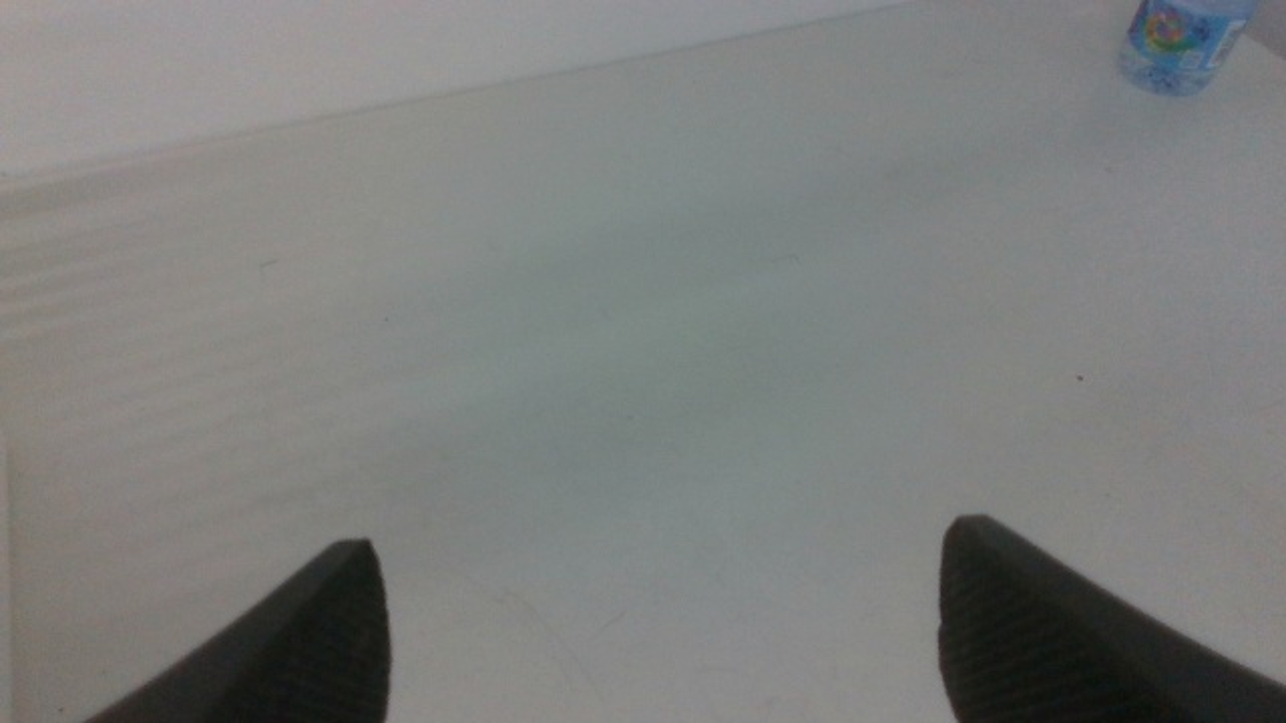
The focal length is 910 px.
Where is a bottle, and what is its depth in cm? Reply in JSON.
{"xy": [1190, 41], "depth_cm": 58.9}
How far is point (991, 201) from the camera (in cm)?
56.5
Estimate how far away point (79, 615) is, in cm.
35.1
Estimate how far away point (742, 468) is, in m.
0.41
